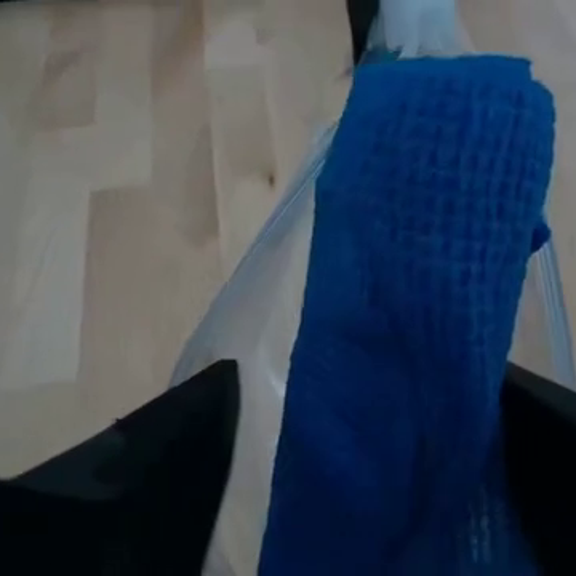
In the camera picture, the jaws need to travel toward the blue fabric @ (388, 506) by going down.
The distance from the camera to the blue fabric @ (388, 506) comes out to 10 cm.
